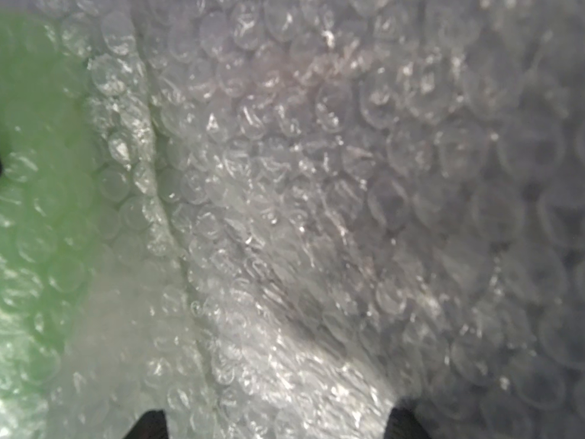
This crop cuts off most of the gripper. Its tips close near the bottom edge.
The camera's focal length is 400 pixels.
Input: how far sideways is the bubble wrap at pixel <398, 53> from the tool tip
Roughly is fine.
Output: 2 cm to the right
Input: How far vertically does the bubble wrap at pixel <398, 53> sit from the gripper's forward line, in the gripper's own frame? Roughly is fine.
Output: 8 cm up
